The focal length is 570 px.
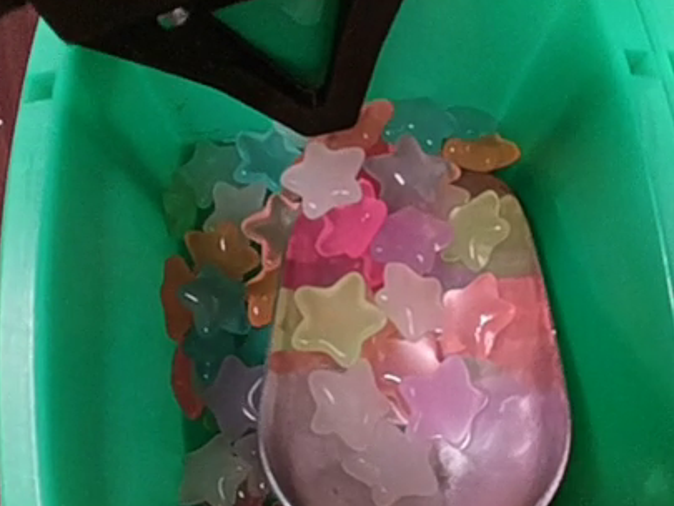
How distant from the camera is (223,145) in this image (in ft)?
0.51

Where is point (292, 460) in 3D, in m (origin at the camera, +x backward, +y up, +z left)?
(-0.096, -0.037, 0.009)

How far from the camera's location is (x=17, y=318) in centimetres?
8.2

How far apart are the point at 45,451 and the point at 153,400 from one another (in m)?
0.05

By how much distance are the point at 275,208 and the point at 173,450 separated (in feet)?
0.22

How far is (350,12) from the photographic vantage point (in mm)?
94

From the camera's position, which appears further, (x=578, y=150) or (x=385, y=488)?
(x=578, y=150)

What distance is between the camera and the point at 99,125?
10.8 centimetres

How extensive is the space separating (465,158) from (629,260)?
5.6 cm

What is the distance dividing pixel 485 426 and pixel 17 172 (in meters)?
0.10

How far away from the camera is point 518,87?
5.27 inches

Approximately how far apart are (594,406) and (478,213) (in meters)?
0.05

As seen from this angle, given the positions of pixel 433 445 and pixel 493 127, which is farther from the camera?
pixel 493 127

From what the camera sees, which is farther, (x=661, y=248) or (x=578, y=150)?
(x=578, y=150)

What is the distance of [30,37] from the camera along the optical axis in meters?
0.24

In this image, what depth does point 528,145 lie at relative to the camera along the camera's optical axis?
137 millimetres

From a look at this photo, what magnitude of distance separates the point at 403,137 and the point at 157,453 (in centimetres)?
9.8

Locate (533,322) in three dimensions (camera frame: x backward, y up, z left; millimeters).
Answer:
(-109, -14, -40)

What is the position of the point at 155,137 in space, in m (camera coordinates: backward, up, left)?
(-0.140, 0.030, 0.047)

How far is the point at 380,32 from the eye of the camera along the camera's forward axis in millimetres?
101

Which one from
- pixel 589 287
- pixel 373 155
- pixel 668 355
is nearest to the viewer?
pixel 668 355

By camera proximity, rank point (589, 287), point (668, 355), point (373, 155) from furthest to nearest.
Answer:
point (373, 155) → point (589, 287) → point (668, 355)

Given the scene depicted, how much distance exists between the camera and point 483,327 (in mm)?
109
